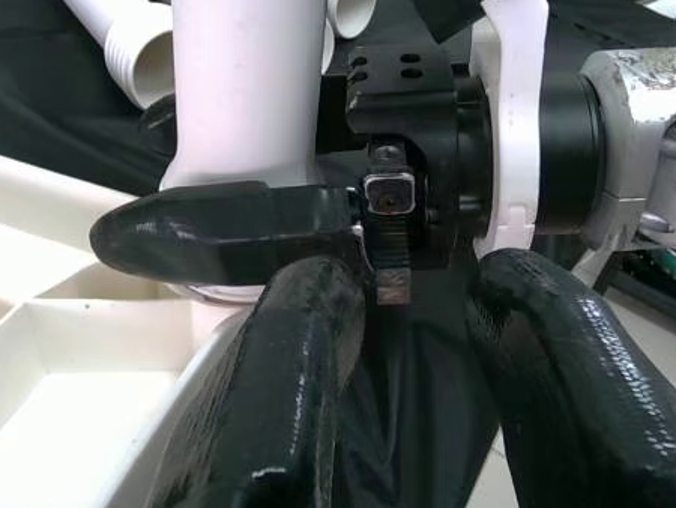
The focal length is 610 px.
Could you estimate how far pixel (271,202) is from the camera? 12.8 cm
the depth at pixel (645,145)? 13.1 cm
Give me the range from the camera to pixel (269,167). 13.6 cm
